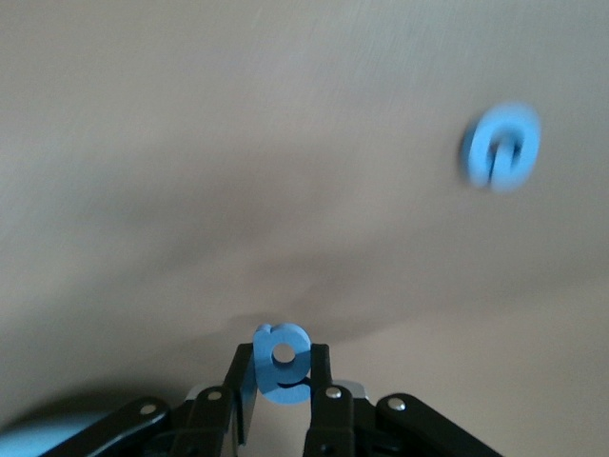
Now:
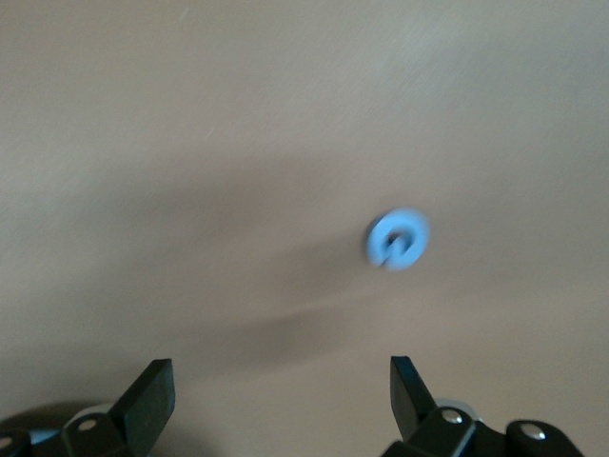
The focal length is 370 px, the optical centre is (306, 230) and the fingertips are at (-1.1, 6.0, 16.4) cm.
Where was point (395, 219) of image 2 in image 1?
[495, 120]
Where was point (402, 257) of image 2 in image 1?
[512, 169]
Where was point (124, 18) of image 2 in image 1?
out of view
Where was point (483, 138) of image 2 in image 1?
out of view
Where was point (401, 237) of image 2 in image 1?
[506, 142]
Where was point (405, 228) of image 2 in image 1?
[510, 129]
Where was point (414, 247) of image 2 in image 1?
[524, 151]
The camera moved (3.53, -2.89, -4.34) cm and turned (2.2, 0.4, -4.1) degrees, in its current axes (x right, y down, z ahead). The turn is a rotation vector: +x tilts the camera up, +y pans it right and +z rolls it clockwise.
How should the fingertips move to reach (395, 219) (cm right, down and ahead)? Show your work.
Match in image 1: (495, 120)
Lens distortion: small
Without the rotation = (495, 120) rotated by (-2.2, -0.4, 4.1) degrees = (497, 149)
Shift in x = 497 - 395 = 102 px
Pixels from centre = 497 - 306 = 191 px
Depth = (focal length * move right - pixels from centre * move ahead) / shift = (370 * 3.53 - 191 * (-4.34)) / 102 = (1306.1 - (-828.94)) / 102 = 2135.04 / 102 = 20.9 cm
Right of the camera = (x - centre x) * depth / focal length = (395 - 306) * 20.9 / 370 = 5.0 cm
Down from the camera = (y - centre y) * depth / focal length = (219 - 230) * 20.9 / 370 = -0.6 cm
From the fingertips = (right, down, depth) - fingertips = (5.0, -0.6, 20.9) - (-1.1, 6.0, 16.4) = (6.1, -6.6, 4.5) cm
Is that point where the fingertips would close? no
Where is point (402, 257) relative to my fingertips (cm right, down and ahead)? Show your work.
Match in image 1: (512, 169)
Lens distortion: small
Without the rotation = (512, 169) rotated by (-2.2, -0.4, 4.1) degrees = (511, 198)
Shift in x = 511 - 402 = 109 px
Pixels from centre = 511 - 306 = 205 px
Depth = (focal length * move right - pixels from centre * move ahead) / shift = (370 * 3.53 - 205 * (-4.34)) / 109 = (1306.1 - (-889.7)) / 109 = 2195.8 / 109 = 20.1 cm
Right of the camera = (x - centre x) * depth / focal length = (402 - 306) * 20.1 / 370 = 5.2 cm
Down from the camera = (y - centre y) * depth / focal length = (257 - 230) * 20.1 / 370 = 1.5 cm
From the fingertips = (right, down, depth) - fingertips = (5.2, 1.5, 20.1) - (-1.1, 6.0, 16.4) = (6.3, -4.5, 3.7) cm
Is that point where the fingertips would close? no
